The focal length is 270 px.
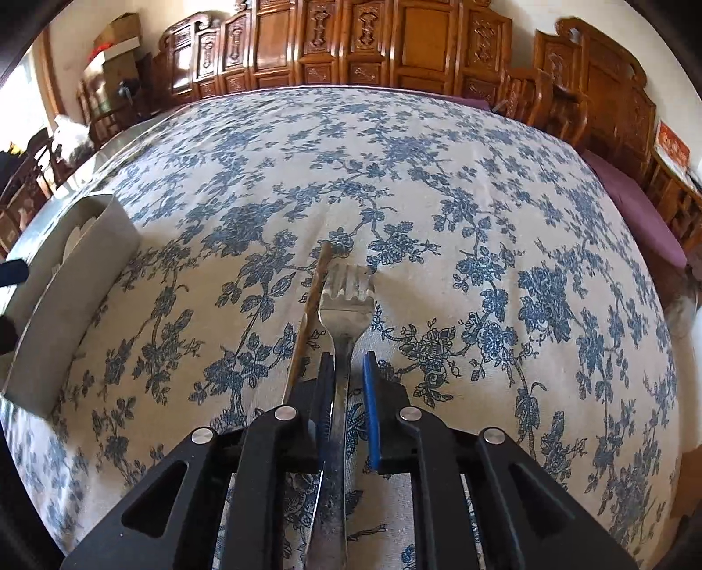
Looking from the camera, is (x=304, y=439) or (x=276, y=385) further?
(x=276, y=385)

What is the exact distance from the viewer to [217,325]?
0.474ft

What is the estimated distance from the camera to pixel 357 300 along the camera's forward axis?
0.13 m

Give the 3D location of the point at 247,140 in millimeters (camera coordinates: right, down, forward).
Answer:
(-135, -205, 297)

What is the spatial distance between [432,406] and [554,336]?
0.310ft

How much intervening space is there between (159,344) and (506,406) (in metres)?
0.20

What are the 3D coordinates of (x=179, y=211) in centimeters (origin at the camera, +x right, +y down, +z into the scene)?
(-16.4, -8.2, 21.4)

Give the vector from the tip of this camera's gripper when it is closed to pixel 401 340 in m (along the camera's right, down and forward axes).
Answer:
(0.026, -0.013, 0.009)

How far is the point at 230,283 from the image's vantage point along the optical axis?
162 millimetres

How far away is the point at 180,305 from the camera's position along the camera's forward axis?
6.04 inches

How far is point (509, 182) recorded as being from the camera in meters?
0.23

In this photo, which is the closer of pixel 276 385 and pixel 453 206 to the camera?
pixel 276 385

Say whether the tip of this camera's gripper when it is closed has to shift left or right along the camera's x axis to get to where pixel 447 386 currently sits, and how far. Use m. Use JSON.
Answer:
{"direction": "right", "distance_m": 0.047}

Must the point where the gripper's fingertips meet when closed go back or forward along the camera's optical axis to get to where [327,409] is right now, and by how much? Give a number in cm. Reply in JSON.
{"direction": "back", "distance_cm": 4.3}

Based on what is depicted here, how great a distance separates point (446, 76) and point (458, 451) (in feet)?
3.99

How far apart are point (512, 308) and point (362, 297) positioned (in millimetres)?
96

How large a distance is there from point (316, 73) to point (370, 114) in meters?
0.95

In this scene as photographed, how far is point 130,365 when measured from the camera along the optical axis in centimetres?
12.8

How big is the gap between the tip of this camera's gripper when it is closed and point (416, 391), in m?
0.03

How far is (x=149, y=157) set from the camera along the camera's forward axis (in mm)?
328

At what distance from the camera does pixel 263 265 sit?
169mm

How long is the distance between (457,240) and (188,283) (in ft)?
0.63

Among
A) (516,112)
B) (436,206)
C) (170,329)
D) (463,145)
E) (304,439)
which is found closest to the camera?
(304,439)

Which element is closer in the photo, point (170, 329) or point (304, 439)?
point (304, 439)

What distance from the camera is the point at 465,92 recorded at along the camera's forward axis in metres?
0.78

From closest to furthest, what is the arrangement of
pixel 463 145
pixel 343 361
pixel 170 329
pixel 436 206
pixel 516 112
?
pixel 343 361
pixel 170 329
pixel 436 206
pixel 463 145
pixel 516 112

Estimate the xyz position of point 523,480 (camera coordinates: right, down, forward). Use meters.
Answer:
(0.046, 0.049, 0.048)
